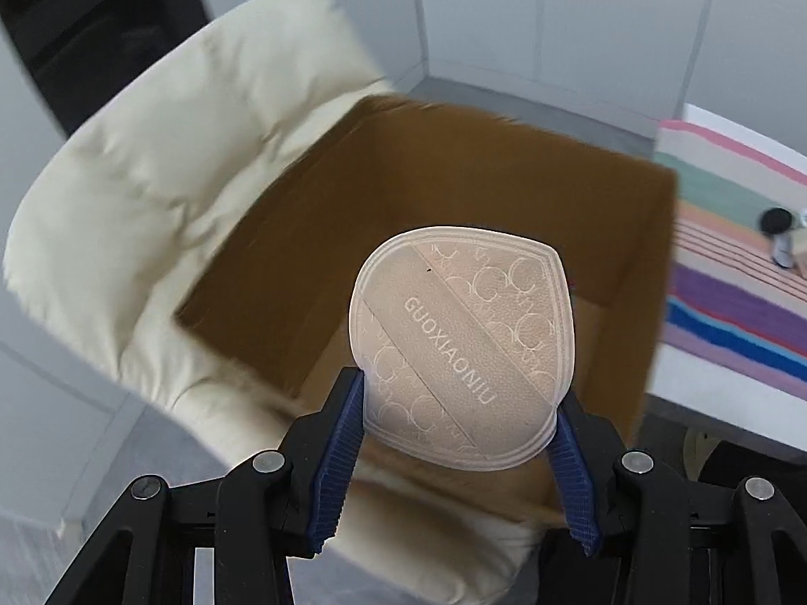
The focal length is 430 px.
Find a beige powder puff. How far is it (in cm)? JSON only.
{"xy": [460, 344], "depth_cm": 10.8}
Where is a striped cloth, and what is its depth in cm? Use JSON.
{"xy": [804, 316], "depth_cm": 41.1}
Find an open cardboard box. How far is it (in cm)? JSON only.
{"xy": [453, 190], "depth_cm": 44.7}
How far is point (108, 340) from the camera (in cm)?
30.1
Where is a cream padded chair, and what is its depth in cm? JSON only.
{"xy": [172, 190], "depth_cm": 38.5}
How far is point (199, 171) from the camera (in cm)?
40.7
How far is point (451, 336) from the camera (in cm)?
10.9
